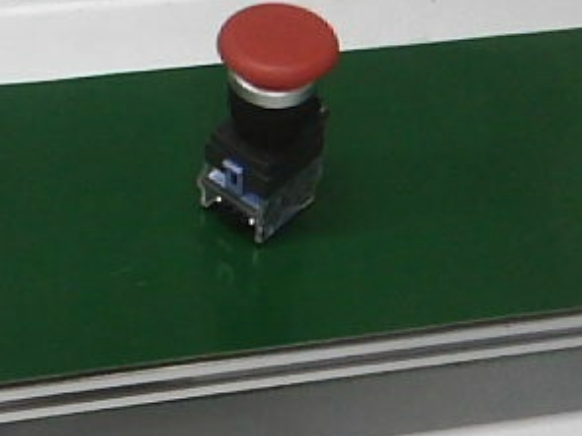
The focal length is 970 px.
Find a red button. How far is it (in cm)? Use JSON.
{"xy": [277, 44], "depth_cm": 29.0}
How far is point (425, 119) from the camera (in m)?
0.390
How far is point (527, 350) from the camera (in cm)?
34.3
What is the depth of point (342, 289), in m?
0.336
